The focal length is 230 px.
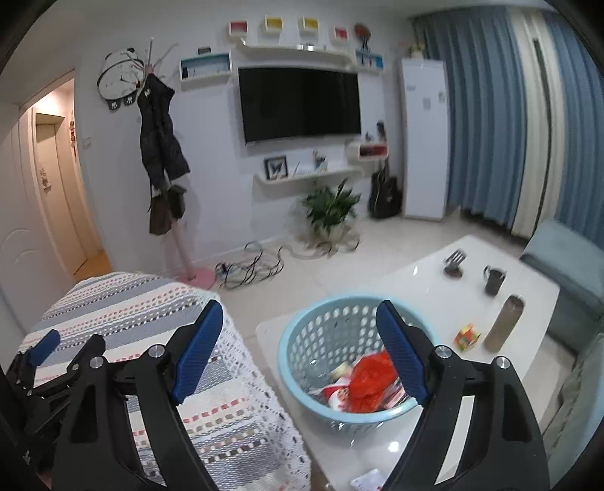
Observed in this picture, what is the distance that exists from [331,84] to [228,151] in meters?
1.027

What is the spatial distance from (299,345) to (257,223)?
1.584 metres

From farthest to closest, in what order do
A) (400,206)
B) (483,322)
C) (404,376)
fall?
(400,206) → (483,322) → (404,376)

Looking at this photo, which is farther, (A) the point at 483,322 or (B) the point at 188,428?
(A) the point at 483,322

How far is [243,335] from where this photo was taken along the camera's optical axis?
1169 millimetres

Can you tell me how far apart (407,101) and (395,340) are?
94.14 inches

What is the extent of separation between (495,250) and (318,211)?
4.221ft

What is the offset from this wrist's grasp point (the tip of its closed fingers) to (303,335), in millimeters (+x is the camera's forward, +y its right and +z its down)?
(280, 2, 130)

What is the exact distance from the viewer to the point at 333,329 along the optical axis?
0.462m

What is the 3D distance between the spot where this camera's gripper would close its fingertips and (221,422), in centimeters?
17.4

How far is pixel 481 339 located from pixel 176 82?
2154mm

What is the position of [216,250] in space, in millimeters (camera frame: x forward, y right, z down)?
(1824, -702, 40)

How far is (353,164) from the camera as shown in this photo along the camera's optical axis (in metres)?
2.068

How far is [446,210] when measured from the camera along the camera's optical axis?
2306 millimetres

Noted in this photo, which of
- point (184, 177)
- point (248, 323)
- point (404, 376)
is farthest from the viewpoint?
point (184, 177)

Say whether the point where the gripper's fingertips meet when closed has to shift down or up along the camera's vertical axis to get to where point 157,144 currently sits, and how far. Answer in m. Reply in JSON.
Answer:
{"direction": "up", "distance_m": 0.578}

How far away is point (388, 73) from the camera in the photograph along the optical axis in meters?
1.844

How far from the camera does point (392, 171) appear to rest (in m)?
2.311

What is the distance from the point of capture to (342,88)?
1.663 metres

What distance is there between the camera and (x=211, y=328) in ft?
0.317

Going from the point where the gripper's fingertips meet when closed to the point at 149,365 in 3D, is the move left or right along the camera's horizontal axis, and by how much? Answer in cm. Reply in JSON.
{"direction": "left", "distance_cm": 5.5}

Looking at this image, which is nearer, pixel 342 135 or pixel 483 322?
pixel 483 322

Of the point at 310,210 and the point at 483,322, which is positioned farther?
the point at 310,210

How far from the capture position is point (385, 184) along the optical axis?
2219 mm

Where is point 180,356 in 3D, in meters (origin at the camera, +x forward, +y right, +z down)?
(0.070, -0.044, 0.041)

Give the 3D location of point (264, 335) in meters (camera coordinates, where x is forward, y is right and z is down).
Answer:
(0.673, -0.116, 0.279)

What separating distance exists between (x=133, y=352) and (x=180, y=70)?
1.709 m
